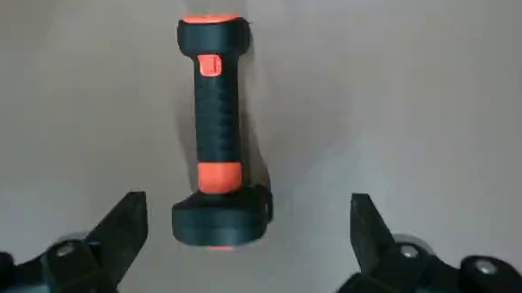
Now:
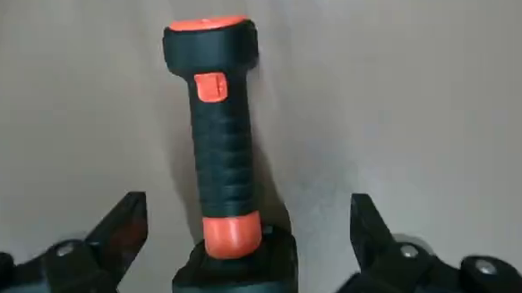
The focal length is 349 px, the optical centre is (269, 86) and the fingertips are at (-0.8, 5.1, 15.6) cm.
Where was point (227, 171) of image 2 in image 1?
[218, 127]
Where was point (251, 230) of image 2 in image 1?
[233, 174]
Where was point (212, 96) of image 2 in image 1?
[210, 72]
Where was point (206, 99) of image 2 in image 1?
[206, 74]
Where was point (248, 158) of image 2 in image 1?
[235, 120]
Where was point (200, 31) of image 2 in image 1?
[204, 24]
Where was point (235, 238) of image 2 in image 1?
[221, 178]
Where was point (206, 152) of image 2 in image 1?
[204, 112]
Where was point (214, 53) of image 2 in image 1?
[213, 40]
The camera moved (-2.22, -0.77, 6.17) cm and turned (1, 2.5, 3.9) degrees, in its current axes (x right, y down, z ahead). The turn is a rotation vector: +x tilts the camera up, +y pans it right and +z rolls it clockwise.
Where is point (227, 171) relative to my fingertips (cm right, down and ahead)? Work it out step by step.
In image 1: (218, 127)
Lens distortion: small
With the camera's turn undone = (218, 127) rotated by (-1, -2.5, -3.9) degrees = (205, 137)
Disparity in y = 137 − 171 = -34 px
Pixels from centre = 137 − 86 = 51 px
Depth = (focal length × move down − pixels from centre × move ahead) / disparity = (349 × (-0.77) − 51 × 6.17) / (-34) = (-268.73 − 314.67) / (-34) = -583.4 / (-34) = 17.2 cm
Right of the camera = (x − centre x) × depth / focal length = (227 − 269) × 17.2 / 349 = -2.1 cm
Down from the camera = (y − centre y) × depth / focal length = (171 − 86) × 17.2 / 349 = 4.2 cm
Offset = (right, down, depth) − fingertips = (-2.1, 4.2, 17.2) − (-0.8, 5.1, 15.6) = (-1.3, -0.9, 1.6) cm
Between the fingers? no
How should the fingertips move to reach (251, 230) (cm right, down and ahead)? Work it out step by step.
In image 1: (233, 174)
Lens distortion: small
With the camera's turn undone = (233, 174) rotated by (-1, -2.5, -3.9) degrees = (224, 184)
Disparity in y = 184 − 230 = -46 px
Pixels from centre = 184 − 86 = 98 px
Depth = (focal length × move down − pixels from centre × move ahead) / disparity = (349 × (-0.77) − 98 × 6.17) / (-46) = (-268.73 − 604.66) / (-46) = -873.39 / (-46) = 19.0 cm
Right of the camera ≈ -1.0 cm
Down from the camera ≈ 8.0 cm
Offset = (right, down, depth) − fingertips = (-1.0, 8.0, 19.0) − (-0.8, 5.1, 15.6) = (-0.2, 2.9, 3.4) cm
Between the fingers? no
